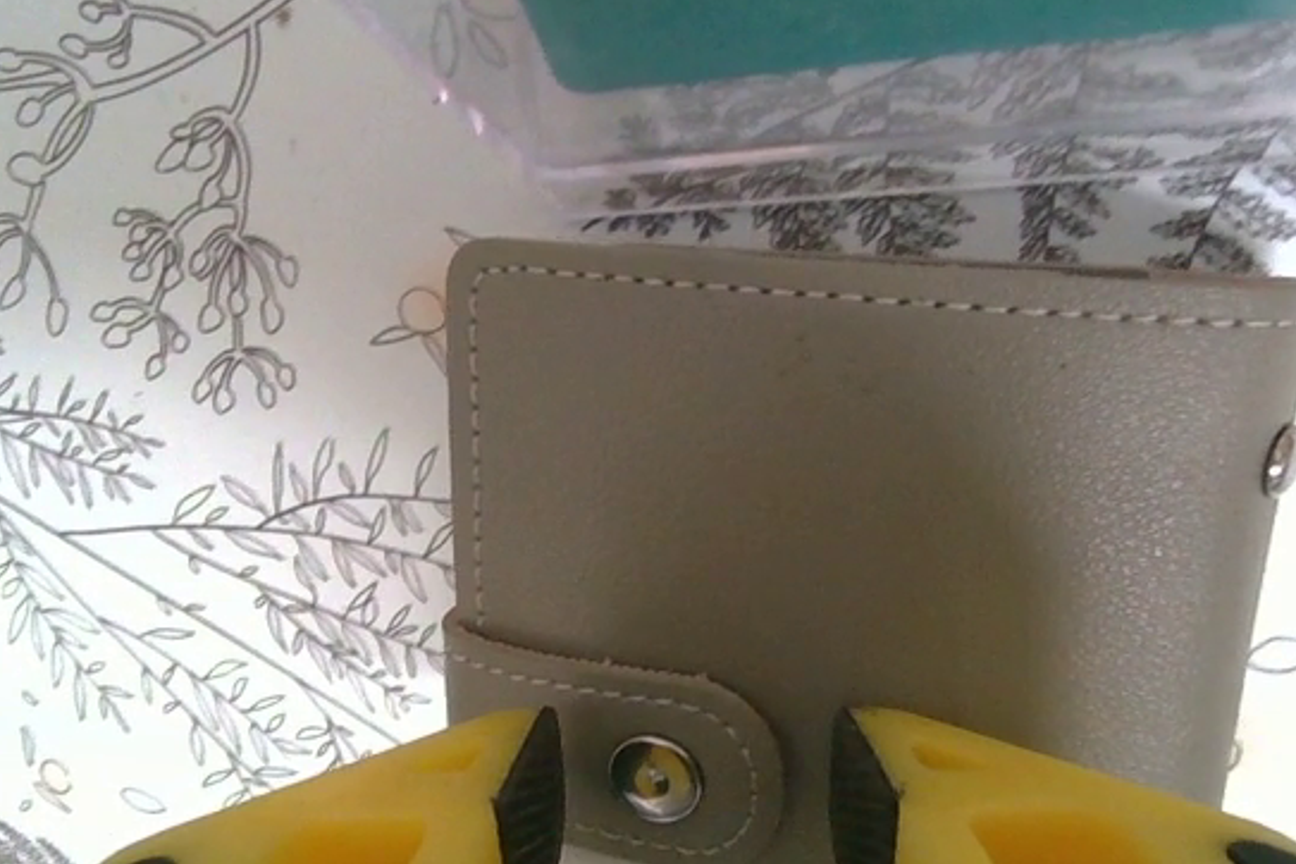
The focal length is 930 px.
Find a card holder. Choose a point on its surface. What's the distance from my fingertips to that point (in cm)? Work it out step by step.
Where the fingertips would meet: at (696, 752), depth ≈ 9.4 cm
Card holder: at (774, 492), depth ≈ 8.1 cm
Forward = object depth - fingertip depth = 8.1 - 9.4 = -1.3 cm
Right of the fingertips ≈ 0.7 cm
Down from the fingertips ≈ -2.7 cm
Total distance = √(forward² + right² + down²) = √((-1.3)² + 0.7² + (-2.7)²) = 3.1 cm
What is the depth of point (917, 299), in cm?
7.5
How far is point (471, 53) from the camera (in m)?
0.10
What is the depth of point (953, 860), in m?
0.06
